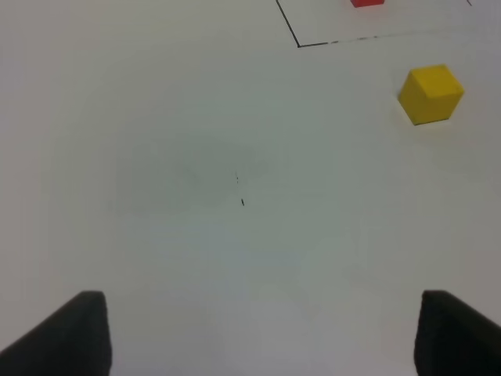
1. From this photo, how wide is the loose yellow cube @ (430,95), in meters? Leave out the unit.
0.061
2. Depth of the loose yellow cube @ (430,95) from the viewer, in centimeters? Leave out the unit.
44.3
